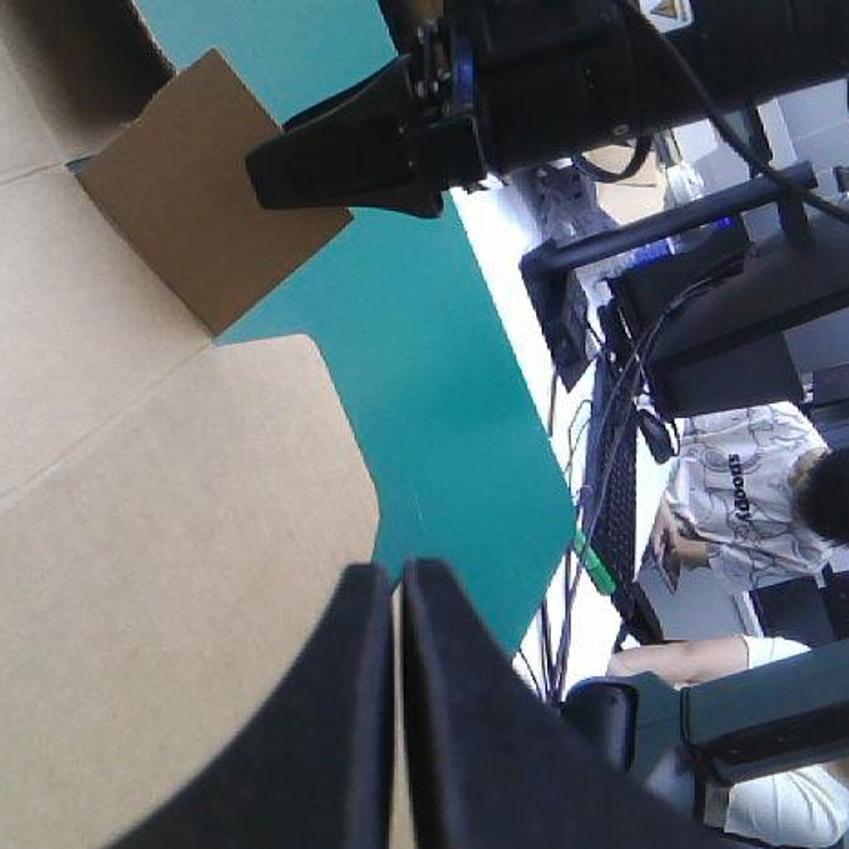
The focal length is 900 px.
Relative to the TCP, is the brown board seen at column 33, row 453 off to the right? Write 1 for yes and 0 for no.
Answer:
0
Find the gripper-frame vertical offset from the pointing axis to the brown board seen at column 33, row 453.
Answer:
It's 2.7 in down in the gripper's frame.
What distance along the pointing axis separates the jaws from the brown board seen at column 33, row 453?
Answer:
Close to 8.0 in.
